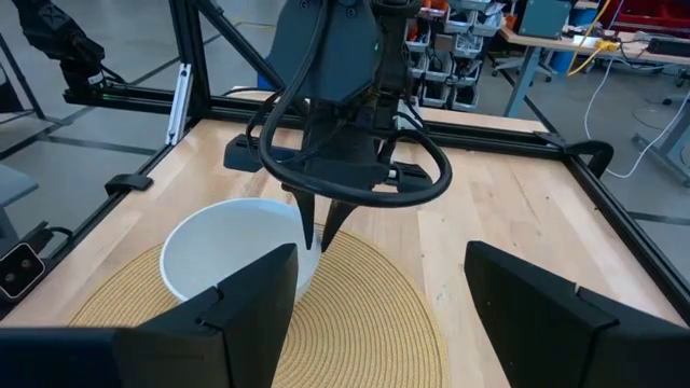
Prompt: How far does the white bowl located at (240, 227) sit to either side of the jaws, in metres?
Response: Close to 0.130 metres to the left.

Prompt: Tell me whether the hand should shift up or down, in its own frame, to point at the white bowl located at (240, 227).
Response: Move down.

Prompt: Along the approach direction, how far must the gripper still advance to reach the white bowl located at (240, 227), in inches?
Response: Close to 10.1 inches.

